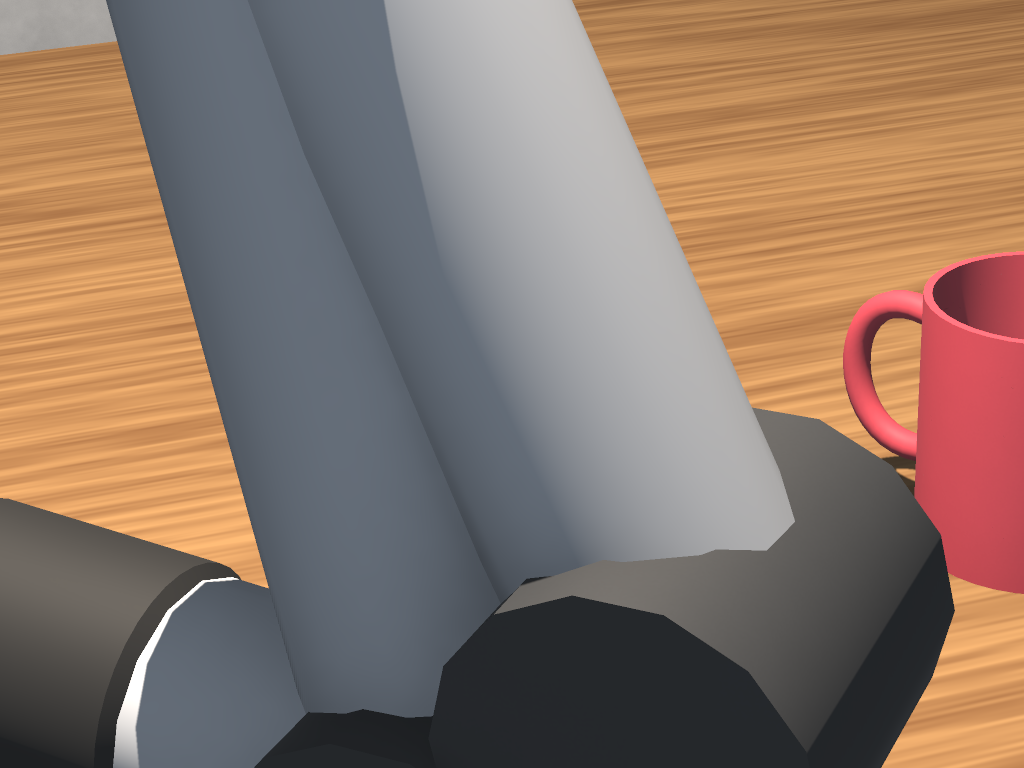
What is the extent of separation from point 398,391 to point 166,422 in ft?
1.687

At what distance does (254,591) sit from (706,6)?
1010 mm

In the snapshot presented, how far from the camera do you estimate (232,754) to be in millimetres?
463

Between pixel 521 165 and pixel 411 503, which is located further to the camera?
pixel 411 503

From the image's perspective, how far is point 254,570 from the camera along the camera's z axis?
80.3 cm

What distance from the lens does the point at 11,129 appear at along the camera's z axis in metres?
1.268

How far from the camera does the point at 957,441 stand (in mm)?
762

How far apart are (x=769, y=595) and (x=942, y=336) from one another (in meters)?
0.369

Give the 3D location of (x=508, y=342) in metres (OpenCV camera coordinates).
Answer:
(-0.001, -0.007, 0.396)

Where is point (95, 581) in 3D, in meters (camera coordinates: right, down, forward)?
(-0.089, 0.042, 0.487)

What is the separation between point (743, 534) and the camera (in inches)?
16.17

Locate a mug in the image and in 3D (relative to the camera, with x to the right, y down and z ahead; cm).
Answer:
(959,410), at (14.8, 0.9, 75.7)

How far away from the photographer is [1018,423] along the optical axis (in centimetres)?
74.5

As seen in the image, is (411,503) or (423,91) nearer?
(423,91)

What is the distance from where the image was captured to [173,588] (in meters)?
0.486

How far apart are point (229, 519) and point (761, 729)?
0.474 meters

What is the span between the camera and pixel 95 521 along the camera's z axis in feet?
2.758

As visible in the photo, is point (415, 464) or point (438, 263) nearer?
point (438, 263)
